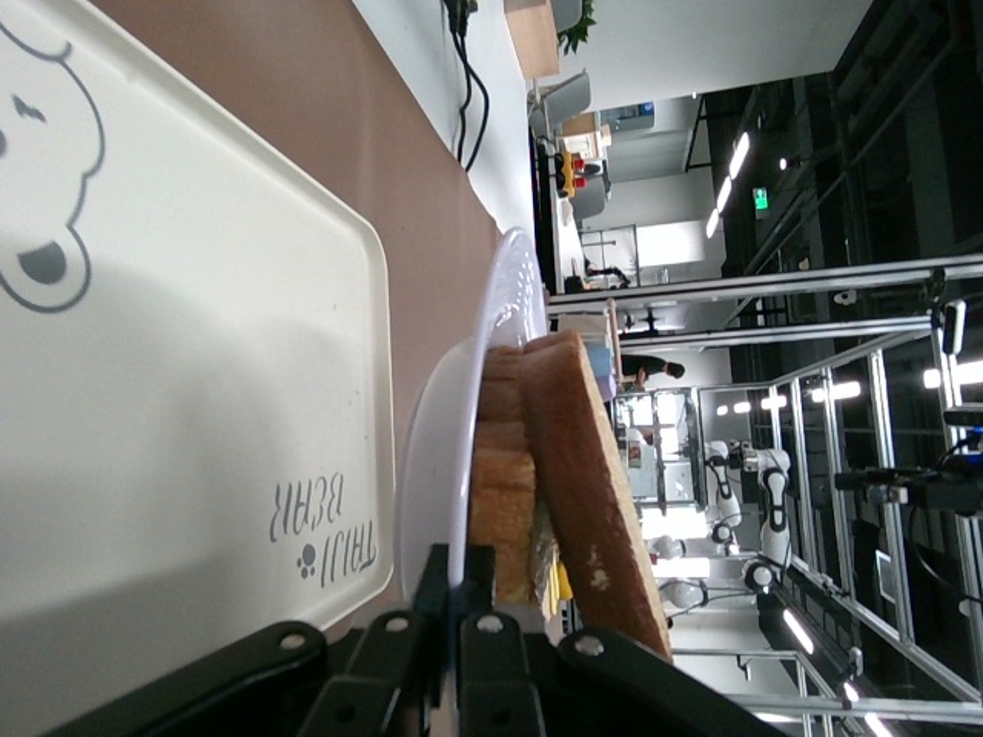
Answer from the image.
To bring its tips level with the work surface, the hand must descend fourteen centimetres.
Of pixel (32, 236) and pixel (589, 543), pixel (32, 236) is lower.
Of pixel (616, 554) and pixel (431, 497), pixel (431, 497) is lower.
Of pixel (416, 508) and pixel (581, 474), pixel (581, 474) is higher.
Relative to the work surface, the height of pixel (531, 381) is sixteen centimetres.
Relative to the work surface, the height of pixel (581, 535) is seventeen centimetres.
